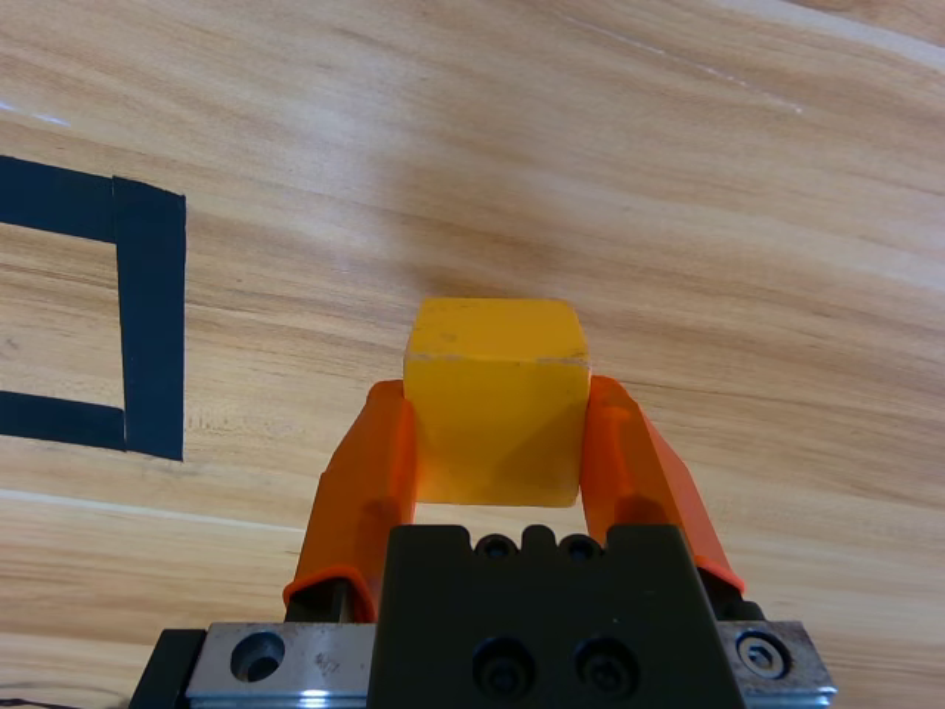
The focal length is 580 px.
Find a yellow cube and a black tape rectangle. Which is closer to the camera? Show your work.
Yellow cube: pixel (496, 370), depth ≈ 12.4 cm
Black tape rectangle: pixel (45, 198), depth ≈ 16.5 cm
Comparison: 12.4 < 16.5
Answer: yellow cube
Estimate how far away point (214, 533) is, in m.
0.238
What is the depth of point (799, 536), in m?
0.261
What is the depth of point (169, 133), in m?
0.158
